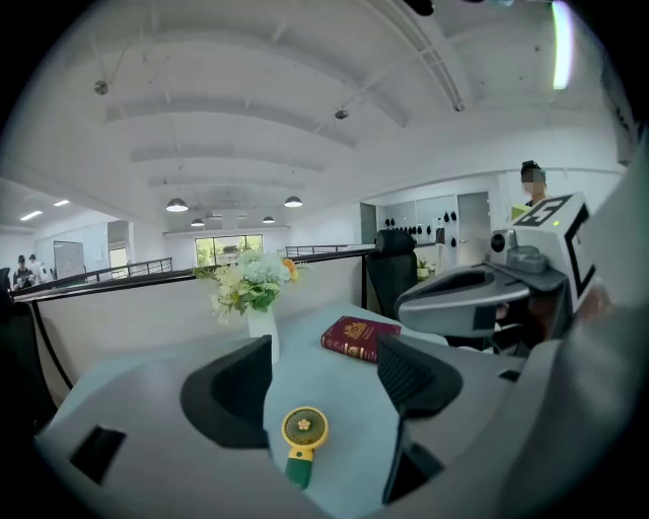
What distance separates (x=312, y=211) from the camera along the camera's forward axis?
209.06 inches

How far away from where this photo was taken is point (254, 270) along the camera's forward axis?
26.3cm

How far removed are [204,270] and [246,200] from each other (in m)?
6.34

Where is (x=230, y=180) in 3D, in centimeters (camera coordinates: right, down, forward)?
(-296.7, -250.3, 400.7)

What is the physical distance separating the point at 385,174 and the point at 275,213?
4.64m

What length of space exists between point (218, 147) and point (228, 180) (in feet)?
4.28

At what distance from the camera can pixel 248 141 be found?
2856mm

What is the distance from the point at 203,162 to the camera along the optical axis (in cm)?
293.8

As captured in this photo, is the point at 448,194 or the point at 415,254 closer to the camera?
the point at 415,254

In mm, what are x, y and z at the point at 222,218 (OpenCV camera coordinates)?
(-3986, -1643, 5147)

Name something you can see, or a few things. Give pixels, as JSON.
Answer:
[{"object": "fan", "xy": [303, 437]}]

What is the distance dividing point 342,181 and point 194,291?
457.6 centimetres

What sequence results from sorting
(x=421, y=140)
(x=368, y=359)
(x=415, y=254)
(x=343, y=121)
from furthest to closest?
(x=343, y=121), (x=421, y=140), (x=415, y=254), (x=368, y=359)

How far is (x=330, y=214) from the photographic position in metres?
5.05

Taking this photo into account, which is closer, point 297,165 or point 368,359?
point 368,359

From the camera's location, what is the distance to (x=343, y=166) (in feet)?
13.34

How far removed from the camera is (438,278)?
130mm

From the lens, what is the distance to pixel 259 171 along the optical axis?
4035 mm
